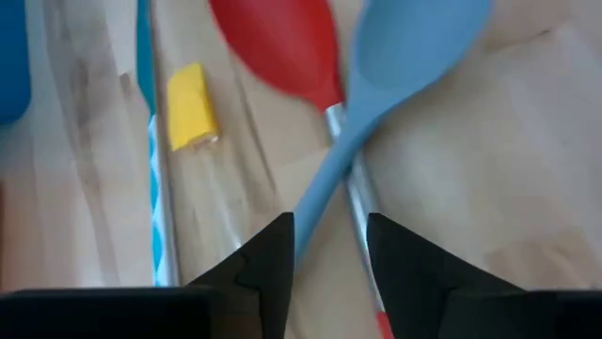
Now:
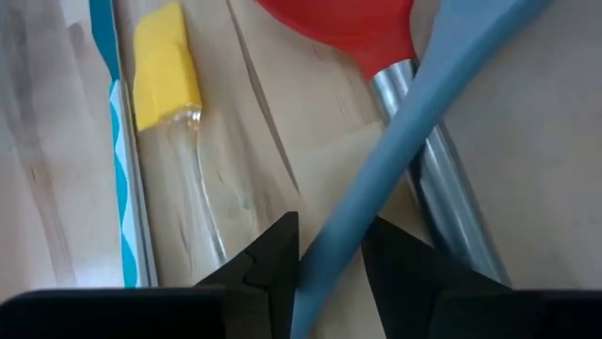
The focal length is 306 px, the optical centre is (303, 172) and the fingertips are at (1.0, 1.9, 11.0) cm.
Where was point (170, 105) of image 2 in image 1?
[196, 133]
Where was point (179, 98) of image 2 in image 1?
[201, 128]
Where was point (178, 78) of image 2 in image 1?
[201, 115]
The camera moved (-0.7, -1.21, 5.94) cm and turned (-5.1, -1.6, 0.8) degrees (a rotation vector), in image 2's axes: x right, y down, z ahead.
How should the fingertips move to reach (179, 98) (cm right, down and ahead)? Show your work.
Same point in image 1: (201, 128)
Lens distortion: small
Corrected for the turn = (201, 128) rotated by (5.1, 1.6, -0.8) degrees = (208, 102)
Disparity in x = 208 − 179 = 29 px
Pixels from centre = 208 − 303 = -95 px
Depth = (focal length × move right − pixels from centre × move ahead) ÷ disparity = (306 × (-0.7) − (-95) × 5.94) ÷ 29 = (-214.2 − (-564.3)) ÷ 29 = 350.1 ÷ 29 = 12.1 cm
Right of the camera = (x − centre x) × depth ÷ focal length = (179 − 303) × 12.1 ÷ 306 = -4.9 cm
Down from the camera = (y − centre y) × depth ÷ focal length = (98 − 172) × 12.1 ÷ 306 = -2.9 cm
From the fingertips = (right, down, depth) − fingertips = (-4.9, -2.9, 12.1) − (1.0, 1.9, 11.0) = (-5.9, -4.8, 1.1) cm
If I closed now, would that point be between the fingertips? no
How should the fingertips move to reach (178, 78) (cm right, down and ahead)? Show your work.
Same point in image 1: (201, 115)
Lens distortion: small
Corrected for the turn = (201, 115) rotated by (5.1, 1.6, -0.8) degrees = (207, 88)
Disparity in x = 207 − 178 = 29 px
Pixels from centre = 207 − 303 = -96 px
Depth = (focal length × move right − pixels from centre × move ahead) ÷ disparity = (306 × (-0.7) − (-96) × 5.94) ÷ 29 = (-214.2 − (-570.24)) ÷ 29 = 356.04 ÷ 29 = 12.3 cm
Right of the camera = (x − centre x) × depth ÷ focal length = (178 − 303) × 12.3 ÷ 306 = -5.0 cm
Down from the camera = (y − centre y) × depth ÷ focal length = (78 − 172) × 12.3 ÷ 306 = -3.8 cm
From the fingertips = (right, down, depth) − fingertips = (-5.0, -3.8, 12.3) − (1.0, 1.9, 11.0) = (-6.0, -5.7, 1.3) cm
If I closed now, would that point be between the fingertips? no
